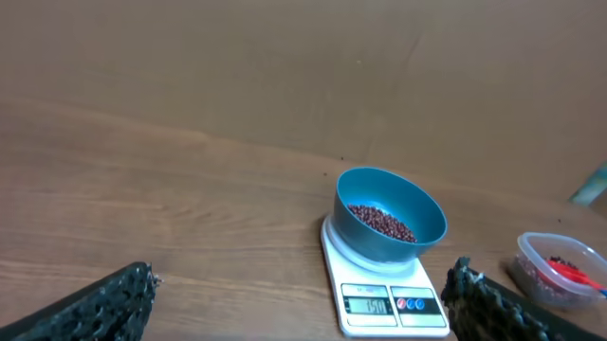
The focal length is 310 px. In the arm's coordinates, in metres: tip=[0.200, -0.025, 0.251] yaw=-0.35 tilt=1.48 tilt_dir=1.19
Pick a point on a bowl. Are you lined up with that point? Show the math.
Bowl: pixel (416, 205)
Going straight down, the gripper lands: below the picture
Gap right in the picture ~ 0.242 m
Gap up in the picture ~ 0.336 m
Picture right, in the arm's axes = (cos(yaw), sin(yaw)) = (cos(-0.35), sin(-0.35)) = (0.939, -0.343)
Picture up, in the arm's axes = (-sin(yaw), cos(yaw)) = (0.343, 0.939)
Move = gap right * picture right + gap up * picture up = 0.242 * (0.939, -0.343) + 0.336 * (0.343, 0.939) = (0.342, 0.232) m
New position = tip + move = (0.200, -0.025) + (0.342, 0.232) = (0.542, 0.207) m
Length of the move = sqrt(0.342**2 + 0.232**2) = 0.413 m
Lined up (within 0.02 m)? 0.413 >= 0.02, so no
